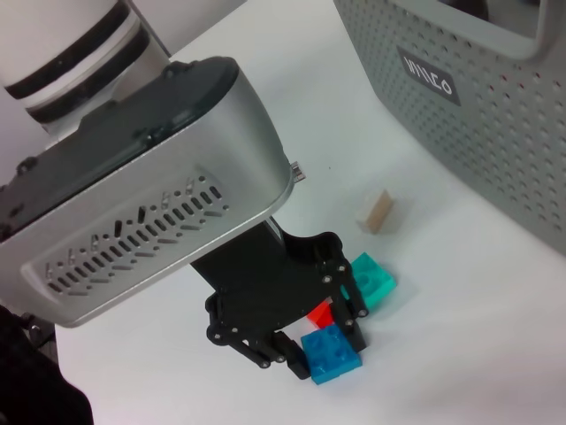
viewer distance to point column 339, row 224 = 40.7 centimetres
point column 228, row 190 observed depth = 18.2 centimetres
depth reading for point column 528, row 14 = 44.3 centimetres
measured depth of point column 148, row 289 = 46.3 centimetres
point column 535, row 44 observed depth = 19.0 centimetres
